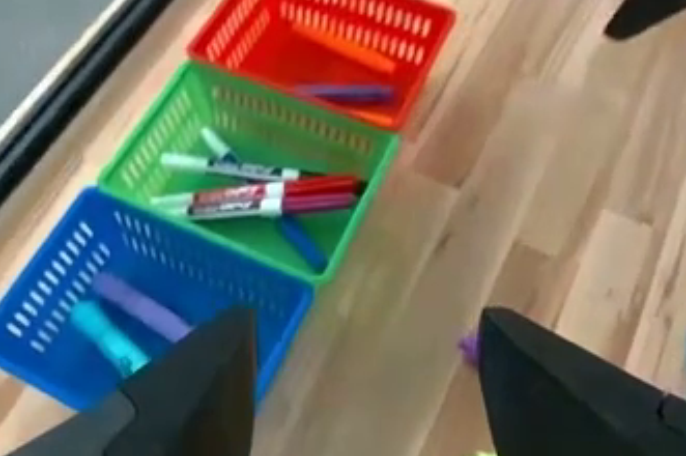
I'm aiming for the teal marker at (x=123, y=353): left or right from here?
Left
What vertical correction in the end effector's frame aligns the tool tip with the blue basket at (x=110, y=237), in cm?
Down 9.7 centimetres
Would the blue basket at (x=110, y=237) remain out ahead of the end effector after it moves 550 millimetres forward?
No
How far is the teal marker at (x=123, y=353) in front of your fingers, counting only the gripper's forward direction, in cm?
24.2 centimetres
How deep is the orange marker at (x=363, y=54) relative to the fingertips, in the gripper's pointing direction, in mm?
417 millimetres
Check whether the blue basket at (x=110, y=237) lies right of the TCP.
No
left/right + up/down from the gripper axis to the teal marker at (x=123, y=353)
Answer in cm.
Left 12.5 centimetres; down 14.8 centimetres
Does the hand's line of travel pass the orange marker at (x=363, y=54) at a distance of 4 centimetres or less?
Yes
